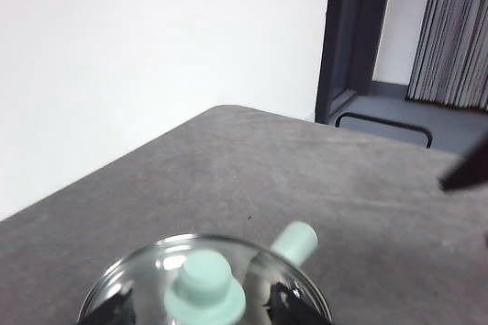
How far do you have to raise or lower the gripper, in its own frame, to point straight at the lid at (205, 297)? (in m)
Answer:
down: 0.066
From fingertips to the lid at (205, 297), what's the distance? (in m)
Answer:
0.118
